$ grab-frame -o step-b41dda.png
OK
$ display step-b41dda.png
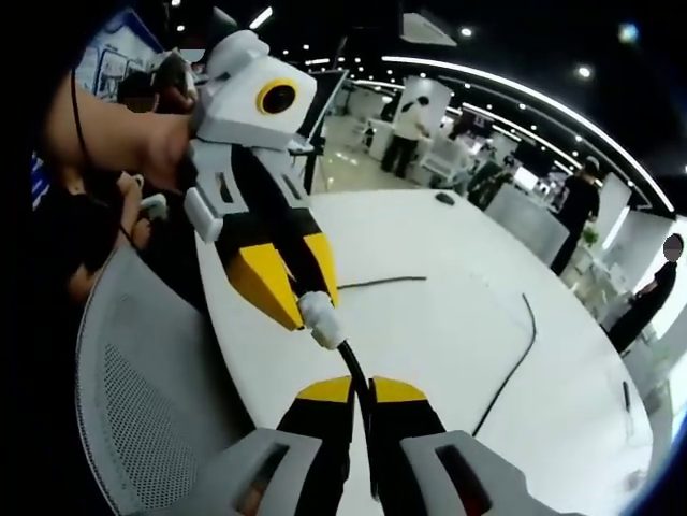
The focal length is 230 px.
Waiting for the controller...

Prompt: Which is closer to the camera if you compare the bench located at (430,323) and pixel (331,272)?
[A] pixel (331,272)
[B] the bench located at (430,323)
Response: [A] pixel (331,272)

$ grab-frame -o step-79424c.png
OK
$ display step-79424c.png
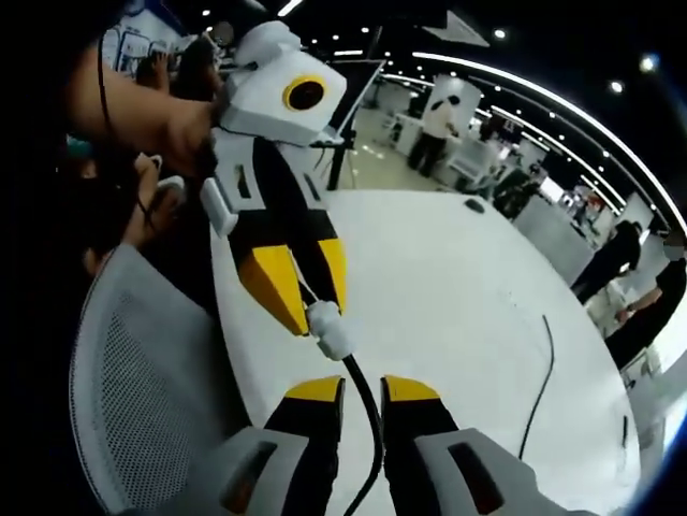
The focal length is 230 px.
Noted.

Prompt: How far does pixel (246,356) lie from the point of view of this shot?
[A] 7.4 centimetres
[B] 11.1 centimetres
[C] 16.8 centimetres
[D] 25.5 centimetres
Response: [D] 25.5 centimetres

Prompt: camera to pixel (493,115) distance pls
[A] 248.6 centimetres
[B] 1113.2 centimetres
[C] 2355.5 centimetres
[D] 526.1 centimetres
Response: [A] 248.6 centimetres

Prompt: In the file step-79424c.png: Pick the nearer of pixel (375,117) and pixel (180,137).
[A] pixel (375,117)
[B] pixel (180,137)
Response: [B] pixel (180,137)

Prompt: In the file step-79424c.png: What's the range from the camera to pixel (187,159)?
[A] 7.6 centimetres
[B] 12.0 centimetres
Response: [B] 12.0 centimetres

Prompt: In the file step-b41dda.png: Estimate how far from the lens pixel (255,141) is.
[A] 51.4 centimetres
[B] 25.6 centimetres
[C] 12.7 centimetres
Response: [C] 12.7 centimetres

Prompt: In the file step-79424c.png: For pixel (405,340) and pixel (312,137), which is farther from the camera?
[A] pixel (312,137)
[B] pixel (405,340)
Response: [B] pixel (405,340)

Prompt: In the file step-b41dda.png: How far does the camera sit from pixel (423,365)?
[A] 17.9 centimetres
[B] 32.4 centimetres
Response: [B] 32.4 centimetres

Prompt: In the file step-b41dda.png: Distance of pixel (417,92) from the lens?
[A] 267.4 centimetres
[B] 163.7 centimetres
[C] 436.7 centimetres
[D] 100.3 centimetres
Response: [C] 436.7 centimetres

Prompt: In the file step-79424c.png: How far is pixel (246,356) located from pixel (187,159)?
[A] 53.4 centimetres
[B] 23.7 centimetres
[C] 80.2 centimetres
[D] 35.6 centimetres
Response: [B] 23.7 centimetres

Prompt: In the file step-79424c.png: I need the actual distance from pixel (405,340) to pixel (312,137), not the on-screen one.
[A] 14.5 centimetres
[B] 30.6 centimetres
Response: [B] 30.6 centimetres

